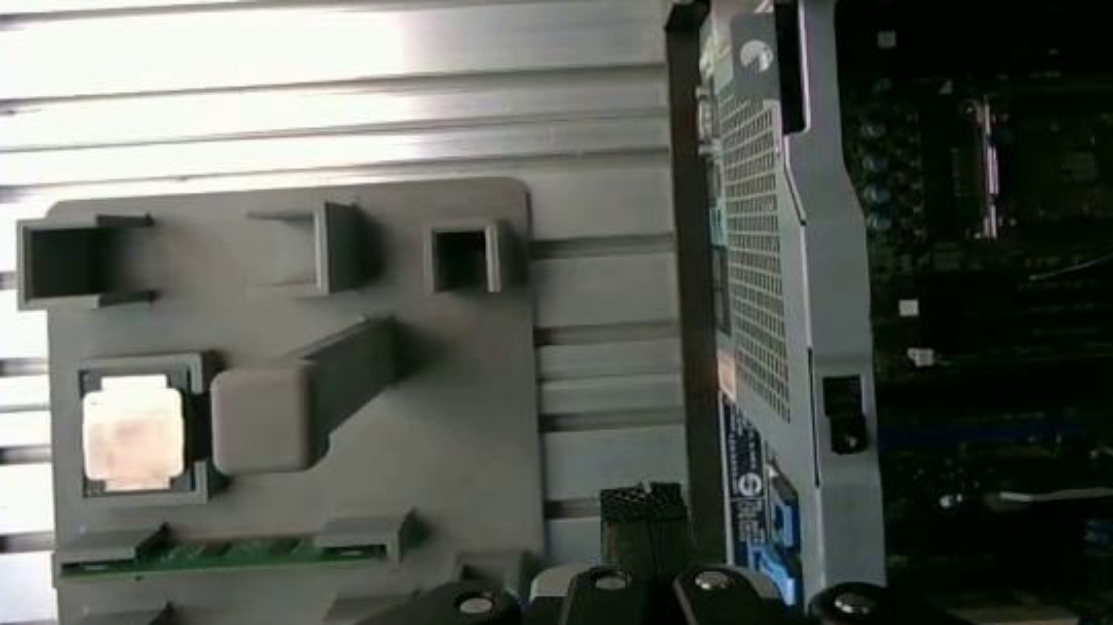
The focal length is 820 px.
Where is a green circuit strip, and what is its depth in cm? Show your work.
Pixel: (182, 558)
Opposite edges: (68, 564), (382, 547)
Span in the image = √((382 - 68)² + (564 - 547)²) = 314 px
Actual span ≈ 13.3 cm
Distance = focal length × actual span / span in the image = 820 × 13.3 / 314 = 34.7 cm
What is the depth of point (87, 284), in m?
0.362
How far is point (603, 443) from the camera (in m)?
0.373
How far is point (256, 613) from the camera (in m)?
0.362
